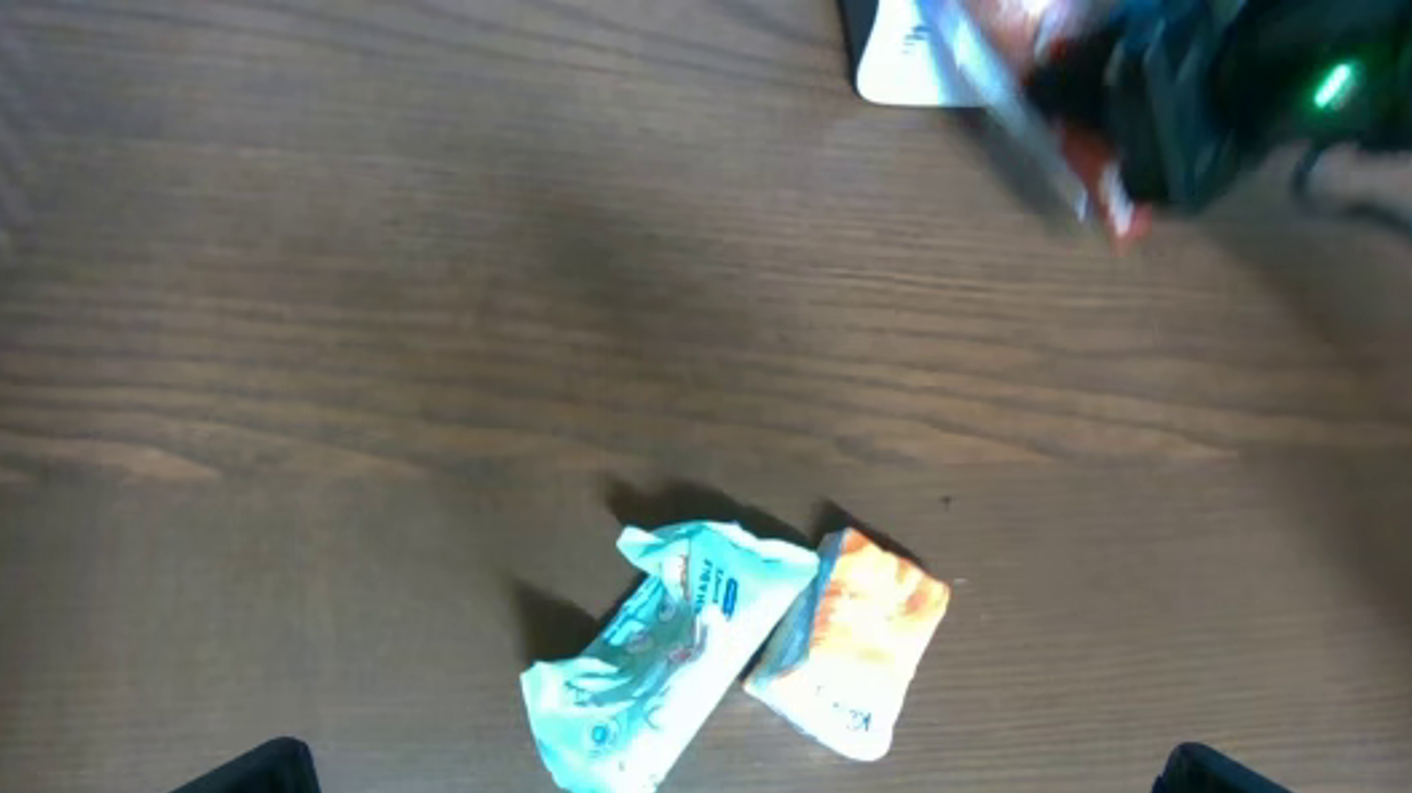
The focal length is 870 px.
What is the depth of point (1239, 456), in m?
0.424
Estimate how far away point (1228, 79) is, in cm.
27.7
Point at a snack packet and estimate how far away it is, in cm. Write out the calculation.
Location: (620, 700)
Edges: (559, 784), (736, 525)
Apparent span = sqrt((736 - 559)**2 + (784 - 525)**2) = 314 px
Actual span ~ 10.8 cm
Distance = focal length * actual span / apparent span = 870 * 10.8 / 314 = 29.9 cm
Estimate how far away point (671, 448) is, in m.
0.362
